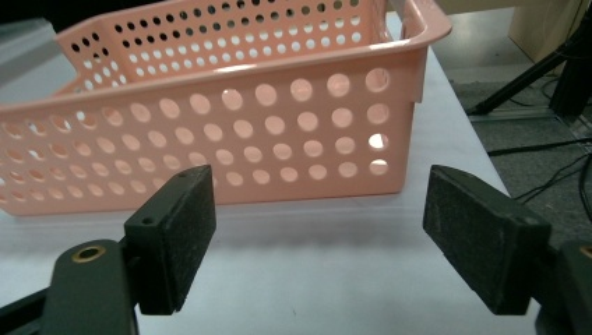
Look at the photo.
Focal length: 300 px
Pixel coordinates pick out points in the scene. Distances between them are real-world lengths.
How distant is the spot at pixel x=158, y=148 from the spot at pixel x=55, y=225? approximately 4.4 inches
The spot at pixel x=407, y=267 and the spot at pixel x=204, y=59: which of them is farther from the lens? the spot at pixel x=204, y=59
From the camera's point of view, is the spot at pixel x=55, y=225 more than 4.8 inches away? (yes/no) yes
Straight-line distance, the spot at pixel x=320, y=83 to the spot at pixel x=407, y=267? approximately 3.4 inches
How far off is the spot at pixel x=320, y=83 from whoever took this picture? approximately 4.7 inches
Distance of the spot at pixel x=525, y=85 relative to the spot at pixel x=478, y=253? approximately 58.3 inches
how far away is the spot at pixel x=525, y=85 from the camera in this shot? approximately 47.6 inches
